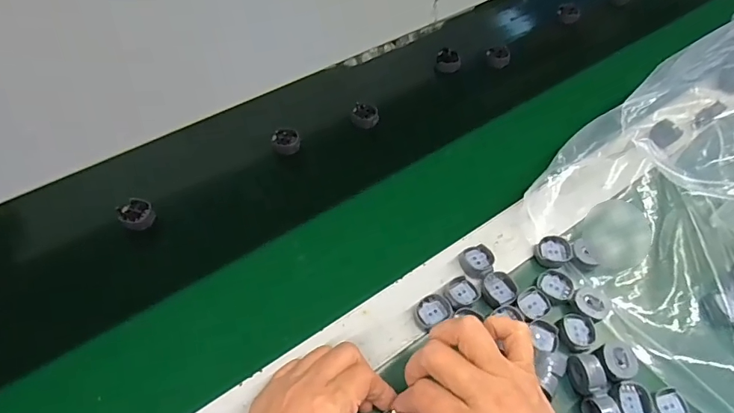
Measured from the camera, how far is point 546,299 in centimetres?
37.7

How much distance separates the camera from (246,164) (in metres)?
0.691

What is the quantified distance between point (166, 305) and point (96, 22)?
0.395 meters

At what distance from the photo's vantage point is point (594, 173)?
0.462 metres

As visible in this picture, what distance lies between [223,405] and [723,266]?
0.426 meters

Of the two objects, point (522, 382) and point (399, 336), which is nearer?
point (522, 382)

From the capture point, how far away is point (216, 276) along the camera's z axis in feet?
1.282

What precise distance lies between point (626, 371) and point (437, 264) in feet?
0.534

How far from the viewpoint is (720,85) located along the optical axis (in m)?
0.555

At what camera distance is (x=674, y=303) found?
390 mm

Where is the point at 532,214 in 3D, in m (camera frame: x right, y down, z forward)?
(0.152, 0.007, 0.425)

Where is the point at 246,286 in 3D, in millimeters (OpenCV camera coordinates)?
(-105, 69, 401)

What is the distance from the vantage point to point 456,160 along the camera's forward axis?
51.1cm

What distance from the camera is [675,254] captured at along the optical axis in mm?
412

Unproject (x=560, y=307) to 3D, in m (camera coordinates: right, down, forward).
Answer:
(0.159, 0.083, 0.379)

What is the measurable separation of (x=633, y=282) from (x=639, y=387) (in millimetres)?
91

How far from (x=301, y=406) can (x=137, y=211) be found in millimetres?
240

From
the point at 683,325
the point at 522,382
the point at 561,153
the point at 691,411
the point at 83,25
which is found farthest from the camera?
the point at 83,25

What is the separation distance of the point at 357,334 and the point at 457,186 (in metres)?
0.225

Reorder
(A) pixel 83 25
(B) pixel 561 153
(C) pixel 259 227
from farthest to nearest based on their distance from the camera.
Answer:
(C) pixel 259 227, (A) pixel 83 25, (B) pixel 561 153

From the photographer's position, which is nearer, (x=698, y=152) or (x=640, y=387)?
(x=640, y=387)

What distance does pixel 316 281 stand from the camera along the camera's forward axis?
1.406ft
